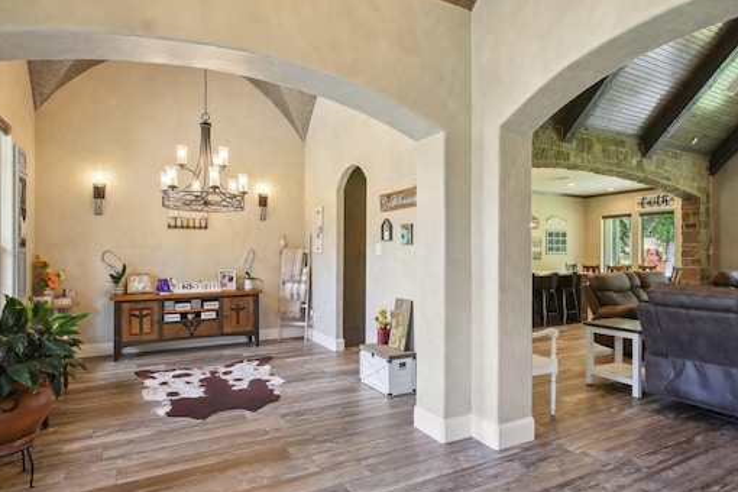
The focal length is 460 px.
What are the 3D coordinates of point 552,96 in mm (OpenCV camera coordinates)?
(1136, -928, 2862)

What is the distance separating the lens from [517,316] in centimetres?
318

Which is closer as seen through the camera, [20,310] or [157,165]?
[20,310]

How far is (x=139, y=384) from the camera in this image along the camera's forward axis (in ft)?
15.0

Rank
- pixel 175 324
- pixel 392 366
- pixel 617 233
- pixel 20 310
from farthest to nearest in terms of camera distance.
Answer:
pixel 617 233 → pixel 175 324 → pixel 392 366 → pixel 20 310

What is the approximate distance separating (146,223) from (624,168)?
7.01 m

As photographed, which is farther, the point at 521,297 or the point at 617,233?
the point at 617,233

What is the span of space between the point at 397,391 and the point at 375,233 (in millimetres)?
1956

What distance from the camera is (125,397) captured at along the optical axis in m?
4.17

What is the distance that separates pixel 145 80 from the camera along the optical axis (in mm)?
6093

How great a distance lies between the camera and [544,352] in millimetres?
5884

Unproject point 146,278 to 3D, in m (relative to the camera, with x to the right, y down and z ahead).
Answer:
(-2.89, 0.43, 6.01)

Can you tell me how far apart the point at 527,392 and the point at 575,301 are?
20.9 ft

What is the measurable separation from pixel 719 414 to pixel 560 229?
9451 millimetres

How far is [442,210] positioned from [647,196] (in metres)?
10.4

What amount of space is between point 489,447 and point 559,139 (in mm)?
4710

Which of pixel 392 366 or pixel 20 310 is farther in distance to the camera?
pixel 392 366

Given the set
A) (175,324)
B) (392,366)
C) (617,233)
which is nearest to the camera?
(392,366)

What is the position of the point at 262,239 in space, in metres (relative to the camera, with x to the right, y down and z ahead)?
(-1.57, -0.09, 6.82)

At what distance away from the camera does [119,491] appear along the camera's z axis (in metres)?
2.54

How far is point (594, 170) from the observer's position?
6.78 meters

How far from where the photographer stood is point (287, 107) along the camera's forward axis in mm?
6742

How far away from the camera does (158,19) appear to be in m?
2.25
